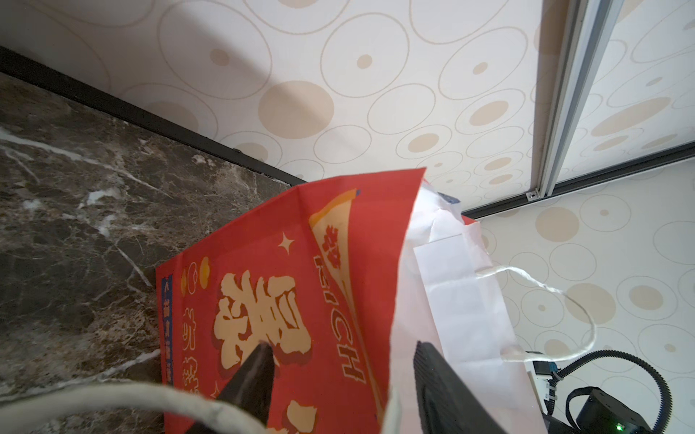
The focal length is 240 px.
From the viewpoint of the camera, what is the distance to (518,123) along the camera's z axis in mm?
448

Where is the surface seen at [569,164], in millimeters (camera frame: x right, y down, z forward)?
(607, -133, 656)

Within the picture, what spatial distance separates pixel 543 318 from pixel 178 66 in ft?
3.402

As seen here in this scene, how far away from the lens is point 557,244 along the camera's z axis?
2.525 ft

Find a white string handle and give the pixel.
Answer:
(556, 293)

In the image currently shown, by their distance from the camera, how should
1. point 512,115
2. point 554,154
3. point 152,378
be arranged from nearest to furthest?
point 152,378 < point 512,115 < point 554,154

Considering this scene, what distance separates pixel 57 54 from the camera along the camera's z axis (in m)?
0.221

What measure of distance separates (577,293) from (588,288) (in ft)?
0.102

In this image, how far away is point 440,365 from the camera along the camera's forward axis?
0.078 meters

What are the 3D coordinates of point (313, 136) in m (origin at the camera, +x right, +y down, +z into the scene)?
(-0.050, -0.121, 0.393)

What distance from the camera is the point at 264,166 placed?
41.4 cm

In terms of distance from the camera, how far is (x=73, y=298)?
188 mm

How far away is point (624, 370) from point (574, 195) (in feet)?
1.530

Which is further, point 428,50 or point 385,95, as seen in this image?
point 385,95

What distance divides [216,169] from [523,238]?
0.927 meters

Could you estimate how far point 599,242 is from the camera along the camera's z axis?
28.34 inches

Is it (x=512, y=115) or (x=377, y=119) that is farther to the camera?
(x=512, y=115)

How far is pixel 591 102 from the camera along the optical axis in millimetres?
424
